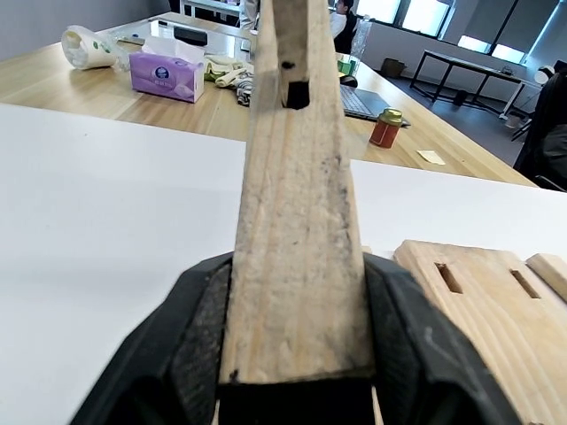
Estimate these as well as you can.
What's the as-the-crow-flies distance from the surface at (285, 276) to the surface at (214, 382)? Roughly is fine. I get 3 cm.
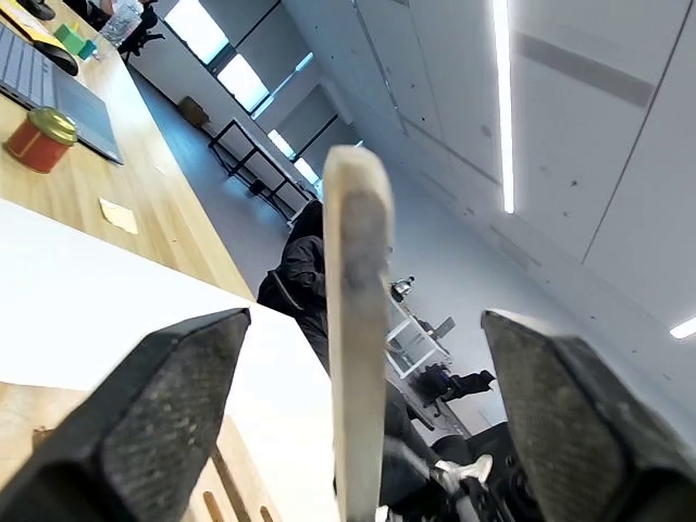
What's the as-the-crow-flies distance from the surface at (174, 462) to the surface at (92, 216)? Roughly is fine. I get 52 cm.
